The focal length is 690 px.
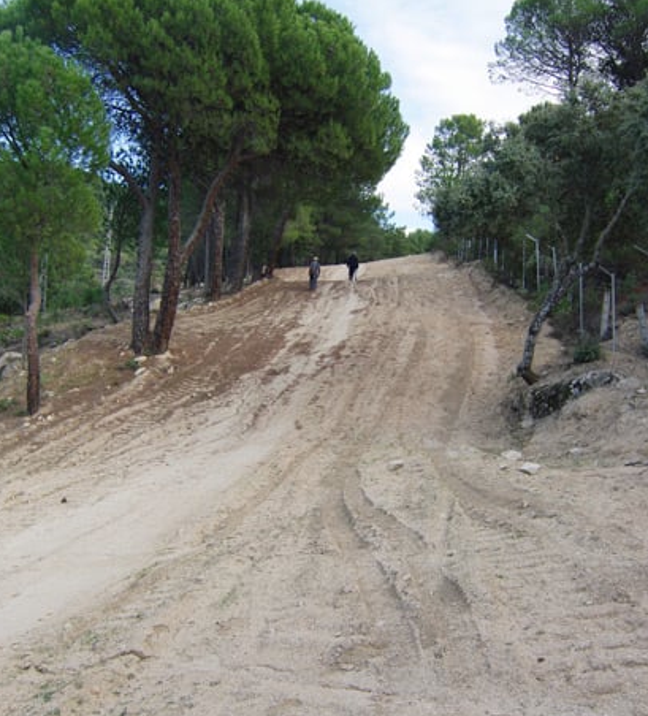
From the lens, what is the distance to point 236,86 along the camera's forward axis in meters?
13.3

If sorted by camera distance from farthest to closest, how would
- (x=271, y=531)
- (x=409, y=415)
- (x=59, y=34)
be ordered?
1. (x=59, y=34)
2. (x=409, y=415)
3. (x=271, y=531)

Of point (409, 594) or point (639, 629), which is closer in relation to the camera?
point (639, 629)

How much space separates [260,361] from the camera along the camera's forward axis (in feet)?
49.2

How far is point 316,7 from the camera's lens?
1560cm

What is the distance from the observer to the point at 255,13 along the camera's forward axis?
44.4ft

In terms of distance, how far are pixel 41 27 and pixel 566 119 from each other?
10.0 metres

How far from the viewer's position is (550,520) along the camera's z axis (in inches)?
218

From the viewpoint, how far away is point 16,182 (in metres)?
11.1

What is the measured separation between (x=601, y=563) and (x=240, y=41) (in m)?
11.8

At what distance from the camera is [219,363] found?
14777mm

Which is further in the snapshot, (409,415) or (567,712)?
(409,415)

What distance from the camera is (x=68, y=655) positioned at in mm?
4242

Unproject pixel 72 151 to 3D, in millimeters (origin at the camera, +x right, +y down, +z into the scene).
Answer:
(-4252, -3492, 11380)

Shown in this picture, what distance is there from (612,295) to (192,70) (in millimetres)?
8789

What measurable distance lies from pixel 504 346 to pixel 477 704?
12221 millimetres

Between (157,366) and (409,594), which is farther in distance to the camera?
(157,366)

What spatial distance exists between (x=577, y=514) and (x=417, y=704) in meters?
2.81

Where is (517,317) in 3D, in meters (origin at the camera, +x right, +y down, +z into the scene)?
(5.01, -1.06, 17.77)

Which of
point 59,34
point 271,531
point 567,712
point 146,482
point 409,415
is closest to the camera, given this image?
point 567,712

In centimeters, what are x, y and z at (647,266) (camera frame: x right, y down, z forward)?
(723, -205, 1528)

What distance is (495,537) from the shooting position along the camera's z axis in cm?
539

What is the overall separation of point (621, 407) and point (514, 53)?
61.0 ft
